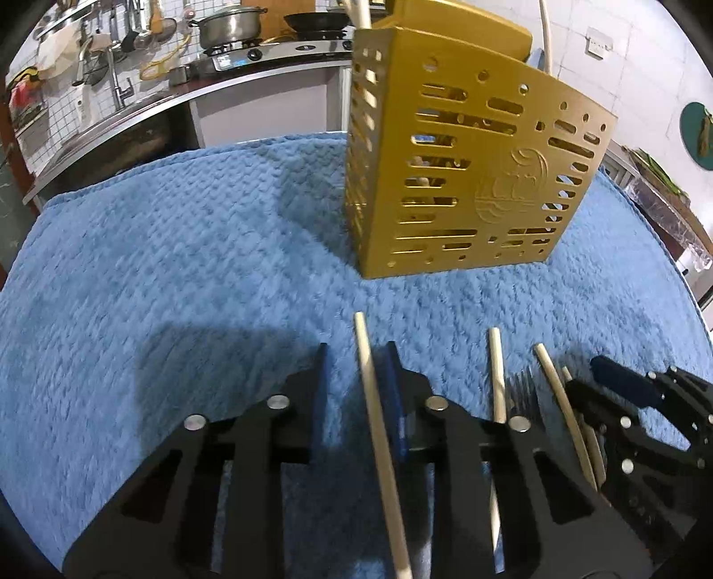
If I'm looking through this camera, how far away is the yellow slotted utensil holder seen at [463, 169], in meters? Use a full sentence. The yellow slotted utensil holder seen at [463, 169] has a depth from the camera of 0.109 meters.
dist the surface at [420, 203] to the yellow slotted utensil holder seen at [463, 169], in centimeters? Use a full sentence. The distance of the surface at [420, 203] from the yellow slotted utensil holder seen at [463, 169] is about 2.7 centimeters.
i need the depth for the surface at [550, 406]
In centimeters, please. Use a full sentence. Measured from the camera, the surface at [550, 406] is 11.2 centimeters away.
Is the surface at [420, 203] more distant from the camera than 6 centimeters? Yes.
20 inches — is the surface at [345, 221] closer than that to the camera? Yes.
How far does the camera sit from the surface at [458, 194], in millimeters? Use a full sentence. Looking through the camera, the surface at [458, 194] is about 120 millimeters away.
